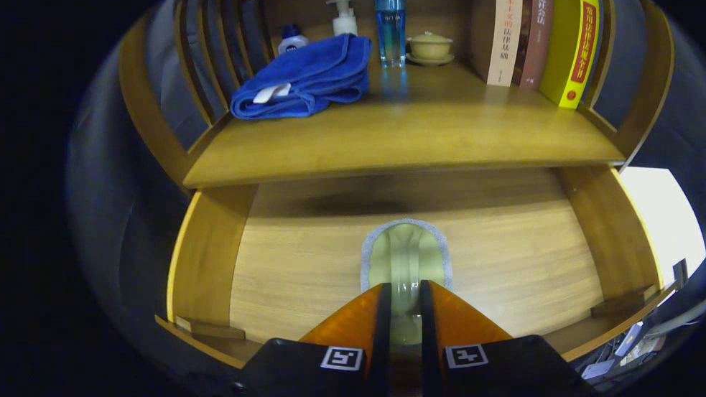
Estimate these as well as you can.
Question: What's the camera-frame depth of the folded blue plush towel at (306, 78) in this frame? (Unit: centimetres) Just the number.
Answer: 25.6

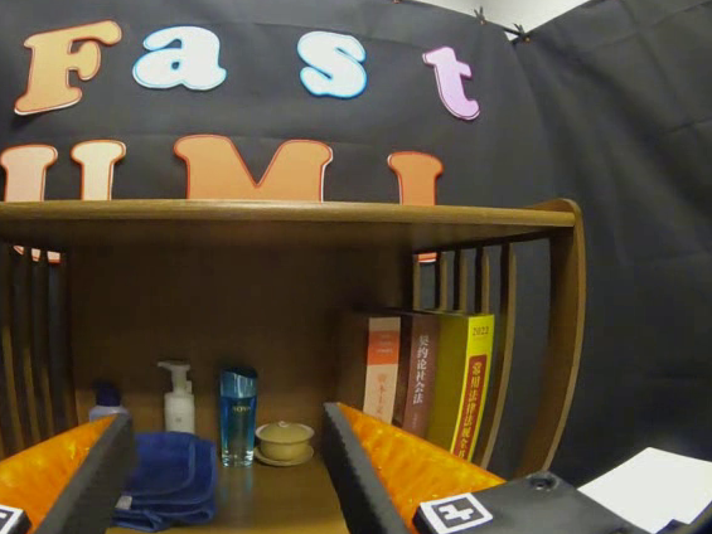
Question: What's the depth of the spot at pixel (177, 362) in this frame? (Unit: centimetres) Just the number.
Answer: 56.3

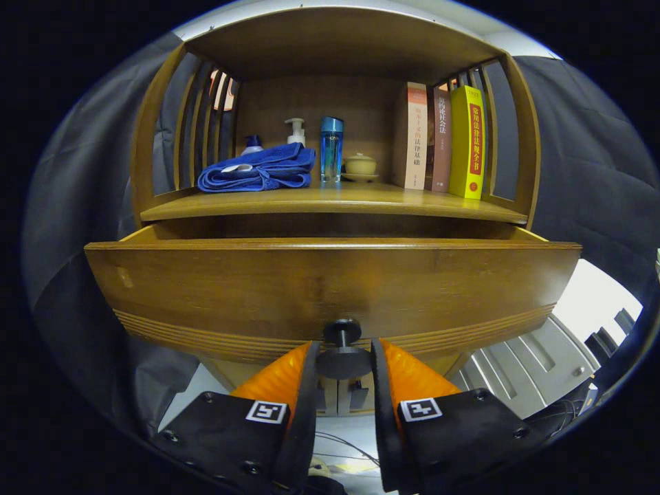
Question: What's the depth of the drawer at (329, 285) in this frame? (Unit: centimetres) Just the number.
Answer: 14.7

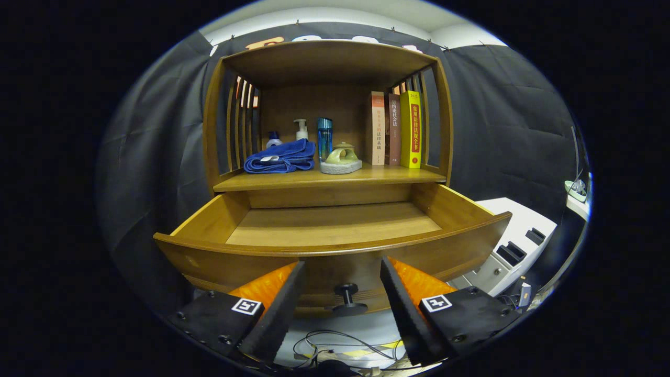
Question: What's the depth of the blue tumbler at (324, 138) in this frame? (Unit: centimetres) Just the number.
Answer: 60.8

